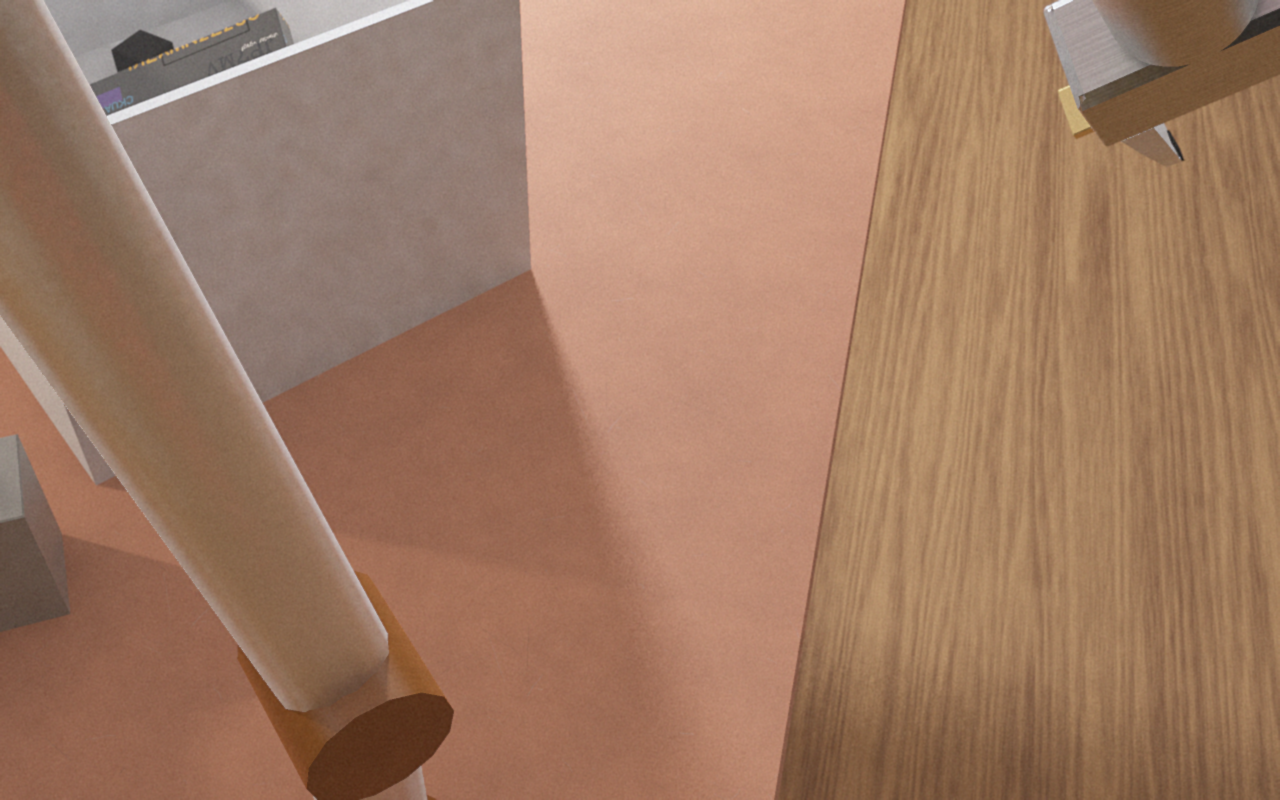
Q1. What's the distance from my viewpoint to the point at (1180, 353)? Measure in millimeters. Roughly is fine. Just the number.
A1. 1926

Q2. distance camera the point at (595, 793)
Measure in millimeters. Roughly is fine. Just the number.
A2. 696

Q3. the point at (1152, 442) vs the point at (533, 188), which is further away
A3. point at (1152, 442)

Q4. Find the distance between the point at (272, 0) and the camera. Measure in millimeters. Roughly is fine. Just the number.
A4. 1078

Q5. Need depth of the point at (427, 289) from the camera. Measure in millimeters. Roughly is fine. Just the number.
A5. 892

Q6. Is the point at (293, 155) in excess of 340 mm from the lens? Write 1 for yes and 0 for no.
A6. 1

Q7. If you stretched a string from the point at (1180, 353) straight to the point at (427, 289), how long would it be? Measure in millimeters. Roughly is fine. Just the number.
A7. 1338

